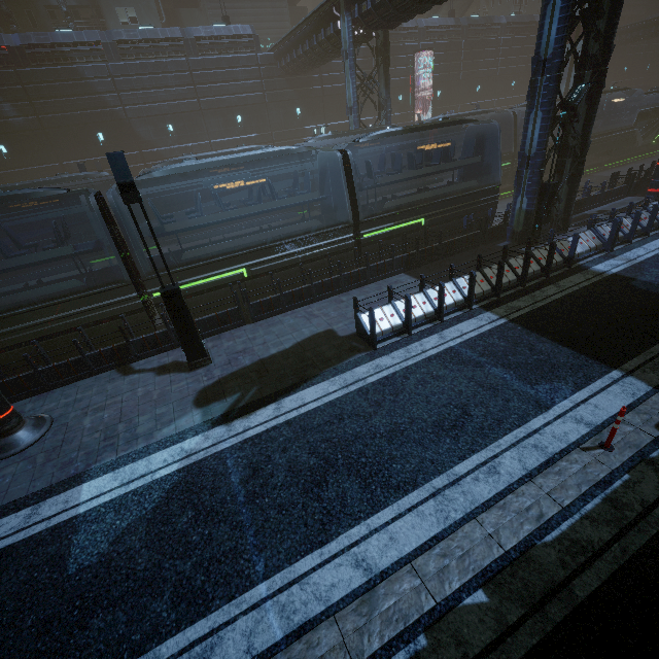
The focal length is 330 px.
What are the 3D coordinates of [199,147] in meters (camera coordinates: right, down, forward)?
(-11.93, -16.64, 30.17)

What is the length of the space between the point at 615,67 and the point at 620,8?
56991mm

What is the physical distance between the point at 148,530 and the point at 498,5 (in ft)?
264

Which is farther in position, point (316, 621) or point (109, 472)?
point (109, 472)

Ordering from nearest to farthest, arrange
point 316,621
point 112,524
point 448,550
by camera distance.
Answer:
point 316,621
point 448,550
point 112,524

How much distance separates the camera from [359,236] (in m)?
13.8

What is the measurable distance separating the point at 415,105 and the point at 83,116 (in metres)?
32.8

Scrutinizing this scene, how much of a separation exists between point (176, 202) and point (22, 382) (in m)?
10.8

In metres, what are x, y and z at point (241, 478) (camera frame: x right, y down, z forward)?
(-1.69, 2.86, 6.33)

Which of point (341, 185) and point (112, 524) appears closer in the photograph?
point (112, 524)

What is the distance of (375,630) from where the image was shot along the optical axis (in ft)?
13.7

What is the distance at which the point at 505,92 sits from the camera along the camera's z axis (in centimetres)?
4231

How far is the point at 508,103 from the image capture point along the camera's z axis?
43.0 meters

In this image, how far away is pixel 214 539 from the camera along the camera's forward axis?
17.8 ft

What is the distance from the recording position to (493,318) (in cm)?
990

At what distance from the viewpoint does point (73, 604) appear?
4871mm

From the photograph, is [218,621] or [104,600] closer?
[218,621]

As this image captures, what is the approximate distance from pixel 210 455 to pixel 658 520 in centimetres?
759

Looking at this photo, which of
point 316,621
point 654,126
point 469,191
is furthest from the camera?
point 654,126

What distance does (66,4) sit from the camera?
30328 millimetres

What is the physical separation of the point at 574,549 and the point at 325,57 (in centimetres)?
3165

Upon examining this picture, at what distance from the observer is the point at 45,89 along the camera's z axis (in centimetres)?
2447

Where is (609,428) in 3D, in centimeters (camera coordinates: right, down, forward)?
(525, 186, 618)
